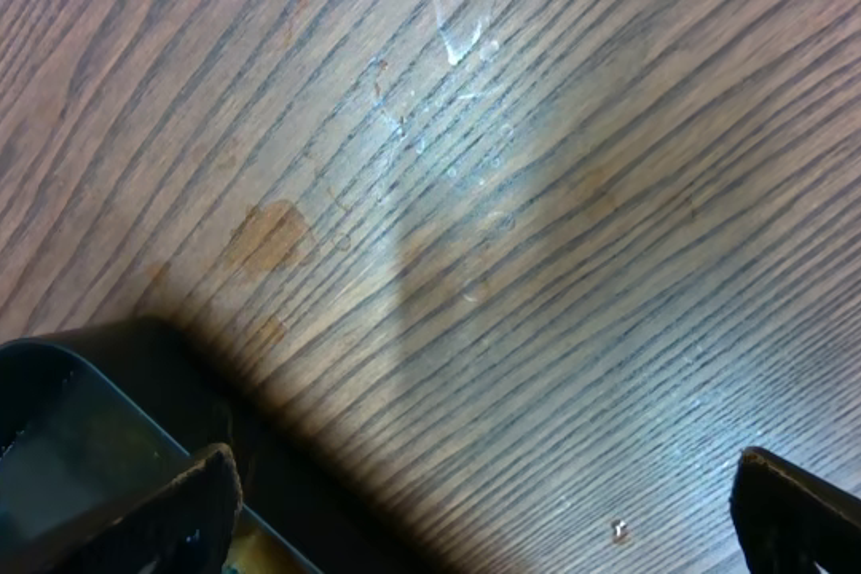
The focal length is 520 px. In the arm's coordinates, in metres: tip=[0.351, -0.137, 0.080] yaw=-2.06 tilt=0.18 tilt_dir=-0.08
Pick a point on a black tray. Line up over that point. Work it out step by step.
Black tray: pixel (40, 416)
Spot straight below the gripper: (502, 320)
Gap right in the picture ≈ -0.185 m
Gap up in the picture ≈ -0.048 m
Picture right, in the arm's axes = (cos(yaw), sin(yaw)) = (cos(-2.06), sin(-2.06)) = (-0.470, -0.883)
Picture up, in the arm's axes = (-sin(yaw), cos(yaw)) = (0.883, -0.470)
Move = gap right * picture right + gap up * picture up = -0.185 * (-0.470, -0.883) + (-0.048) * (0.883, -0.470) = (0.045, 0.186) m
Target = tip + move = (0.351, -0.137) + (0.045, 0.186) = (0.396, 0.049) m
Length of the move = sqrt(0.045^2 + 0.186^2) = 0.191 m
Lined up before moving (within 0.02 m)? 0.191 >= 0.02, so no
